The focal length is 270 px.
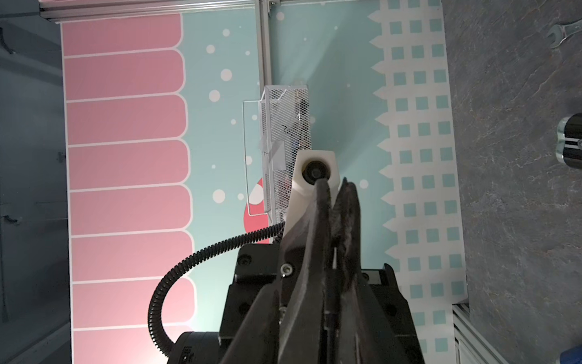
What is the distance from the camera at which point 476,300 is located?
0.56 meters

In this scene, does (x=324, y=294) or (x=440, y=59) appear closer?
(x=324, y=294)

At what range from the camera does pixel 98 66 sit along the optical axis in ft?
2.35

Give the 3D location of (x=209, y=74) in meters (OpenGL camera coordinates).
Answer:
(-0.203, 0.256, -0.689)

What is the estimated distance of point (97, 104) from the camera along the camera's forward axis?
0.73 metres

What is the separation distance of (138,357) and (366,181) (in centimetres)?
69.7

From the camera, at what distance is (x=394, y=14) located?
2.089 feet

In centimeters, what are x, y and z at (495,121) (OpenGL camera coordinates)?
(34.8, 9.7, -43.1)

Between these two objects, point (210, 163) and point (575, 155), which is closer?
point (575, 155)

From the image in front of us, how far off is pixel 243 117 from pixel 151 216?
32.9 cm

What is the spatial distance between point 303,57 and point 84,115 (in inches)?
22.73

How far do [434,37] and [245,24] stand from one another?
1.572 feet

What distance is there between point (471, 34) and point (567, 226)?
0.34m

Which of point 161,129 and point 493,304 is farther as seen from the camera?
point 161,129

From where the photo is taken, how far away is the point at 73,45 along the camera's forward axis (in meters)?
0.72

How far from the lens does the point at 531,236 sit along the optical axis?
0.39 meters

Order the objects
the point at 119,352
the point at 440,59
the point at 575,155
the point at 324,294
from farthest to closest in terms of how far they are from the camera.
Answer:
the point at 119,352
the point at 440,59
the point at 575,155
the point at 324,294

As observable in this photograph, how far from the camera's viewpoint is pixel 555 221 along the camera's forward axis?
13.38 inches

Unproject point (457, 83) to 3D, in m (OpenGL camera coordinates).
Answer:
(0.351, 0.192, -0.530)

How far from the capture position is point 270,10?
662mm

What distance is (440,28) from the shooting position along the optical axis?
2.058ft

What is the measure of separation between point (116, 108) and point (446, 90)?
2.744ft

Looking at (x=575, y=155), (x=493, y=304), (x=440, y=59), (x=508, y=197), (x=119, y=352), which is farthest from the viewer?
(x=119, y=352)
